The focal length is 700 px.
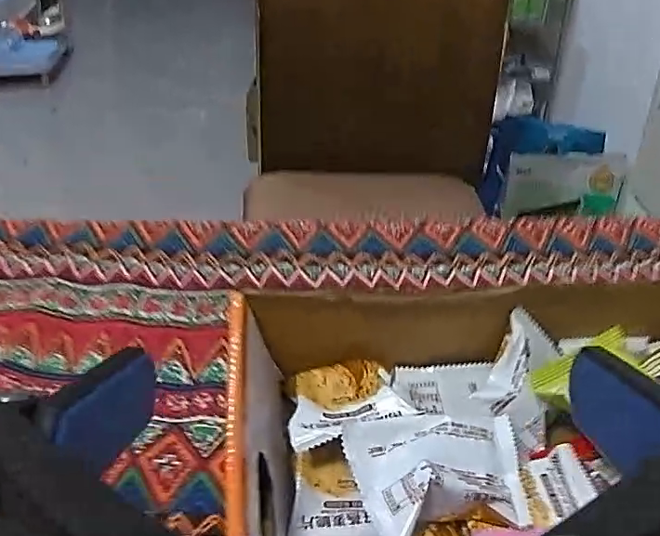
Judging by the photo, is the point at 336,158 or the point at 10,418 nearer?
the point at 10,418

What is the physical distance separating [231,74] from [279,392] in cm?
232.9

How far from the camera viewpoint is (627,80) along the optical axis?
1.506 m

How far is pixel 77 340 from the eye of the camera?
0.404 metres

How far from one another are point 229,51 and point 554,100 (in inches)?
54.77

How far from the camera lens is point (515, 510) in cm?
28.9

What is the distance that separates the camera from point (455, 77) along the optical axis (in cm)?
102.8

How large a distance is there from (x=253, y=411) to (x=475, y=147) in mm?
873

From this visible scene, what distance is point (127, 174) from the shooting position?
1952 mm

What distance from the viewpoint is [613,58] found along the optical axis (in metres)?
1.564

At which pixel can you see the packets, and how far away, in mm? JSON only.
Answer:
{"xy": [417, 440], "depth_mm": 301}

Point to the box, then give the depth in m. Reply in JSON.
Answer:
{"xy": [236, 385], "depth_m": 0.293}

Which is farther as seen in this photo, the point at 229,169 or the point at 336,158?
the point at 229,169

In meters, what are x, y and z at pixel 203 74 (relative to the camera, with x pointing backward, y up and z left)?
(-2.528, 0.721, 0.485)

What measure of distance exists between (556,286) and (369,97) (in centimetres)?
72.8

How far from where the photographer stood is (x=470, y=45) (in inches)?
39.55

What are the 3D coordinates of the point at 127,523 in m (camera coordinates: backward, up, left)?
(-0.069, -0.028, 0.022)

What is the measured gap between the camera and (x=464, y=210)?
103.1cm

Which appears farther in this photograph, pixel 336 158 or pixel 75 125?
pixel 75 125
